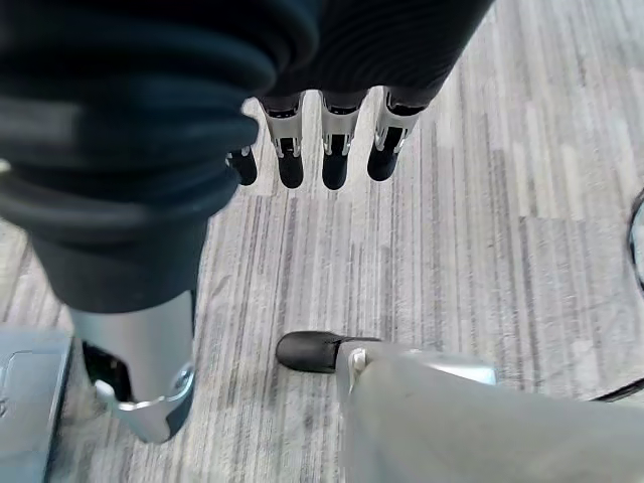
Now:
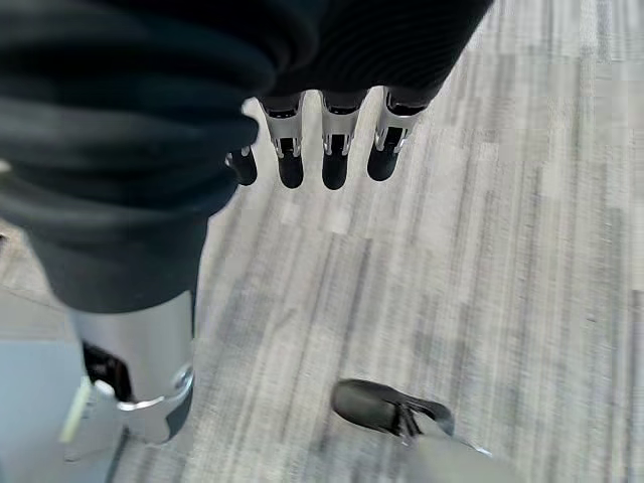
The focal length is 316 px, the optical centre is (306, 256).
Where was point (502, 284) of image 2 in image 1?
[415, 225]
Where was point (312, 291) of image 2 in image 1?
[244, 255]
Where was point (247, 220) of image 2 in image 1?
hidden
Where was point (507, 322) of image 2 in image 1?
[423, 257]
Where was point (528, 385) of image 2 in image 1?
[447, 309]
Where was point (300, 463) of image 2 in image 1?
[253, 420]
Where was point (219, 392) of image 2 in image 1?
hidden
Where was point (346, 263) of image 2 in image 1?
[275, 223]
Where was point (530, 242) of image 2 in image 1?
[434, 186]
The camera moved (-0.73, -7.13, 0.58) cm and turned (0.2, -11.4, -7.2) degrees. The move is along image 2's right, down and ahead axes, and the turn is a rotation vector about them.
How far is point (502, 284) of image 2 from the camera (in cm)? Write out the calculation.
Match in image 1: (415, 225)
Lens distortion: small
Without the rotation = (415, 225) rotated by (-0.2, 11.4, 7.2) degrees = (495, 243)
Shift in y = 243 - 284 = -41 px
Pixels from centre = 243 - 256 = -13 px
Depth = (focal length · move down - pixels from centre · move ahead) / shift = (316 · (-7.13) - (-13) · 0.58) / (-41) = (-2253.08 - (-7.54)) / (-41) = -2245.54 / (-41) = 54.8 cm
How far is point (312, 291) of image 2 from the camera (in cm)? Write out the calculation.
Match in image 1: (244, 255)
Lens distortion: small
Without the rotation = (244, 255) rotated by (-0.2, 11.4, 7.2) degrees = (308, 252)
Shift in y = 252 - 291 = -39 px
Pixels from centre = 252 - 256 = -4 px
Depth = (focal length · move down - pixels from centre · move ahead) / shift = (316 · (-7.13) - (-4) · 0.58) / (-39) = (-2253.08 - (-2.32)) / (-39) = -2250.76 / (-39) = 57.7 cm
